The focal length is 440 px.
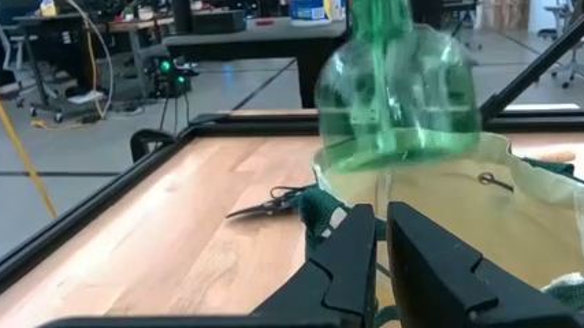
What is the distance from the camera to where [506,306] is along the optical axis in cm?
5.7

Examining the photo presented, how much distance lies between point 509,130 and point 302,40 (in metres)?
0.550

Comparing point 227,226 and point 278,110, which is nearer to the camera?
point 227,226

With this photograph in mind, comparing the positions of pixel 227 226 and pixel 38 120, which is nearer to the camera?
pixel 227 226

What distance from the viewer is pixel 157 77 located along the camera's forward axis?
4779 millimetres

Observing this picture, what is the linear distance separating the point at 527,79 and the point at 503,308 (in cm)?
71.6

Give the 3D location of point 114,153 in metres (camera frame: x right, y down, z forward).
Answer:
(-1.323, -0.083, 3.460)

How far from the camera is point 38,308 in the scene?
397 mm

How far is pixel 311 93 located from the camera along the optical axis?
1.136 metres

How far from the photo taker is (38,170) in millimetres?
3247

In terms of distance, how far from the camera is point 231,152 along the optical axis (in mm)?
721

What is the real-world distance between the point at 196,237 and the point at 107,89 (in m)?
4.697

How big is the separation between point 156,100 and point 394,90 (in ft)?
15.926

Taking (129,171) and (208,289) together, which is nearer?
(208,289)

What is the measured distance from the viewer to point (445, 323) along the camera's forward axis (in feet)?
0.212

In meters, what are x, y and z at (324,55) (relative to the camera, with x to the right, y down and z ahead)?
(0.082, -0.266, 1.068)

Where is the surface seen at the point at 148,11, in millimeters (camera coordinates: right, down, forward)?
(-1603, -1722, 5060)

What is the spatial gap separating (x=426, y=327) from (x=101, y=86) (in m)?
5.167

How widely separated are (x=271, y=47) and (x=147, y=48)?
13.603 feet

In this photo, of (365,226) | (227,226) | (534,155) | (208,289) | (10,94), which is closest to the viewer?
(365,226)

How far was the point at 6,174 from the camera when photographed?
3241 millimetres

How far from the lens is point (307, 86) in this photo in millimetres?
1127

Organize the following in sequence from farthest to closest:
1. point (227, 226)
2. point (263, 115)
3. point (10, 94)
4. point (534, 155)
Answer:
point (10, 94)
point (263, 115)
point (534, 155)
point (227, 226)
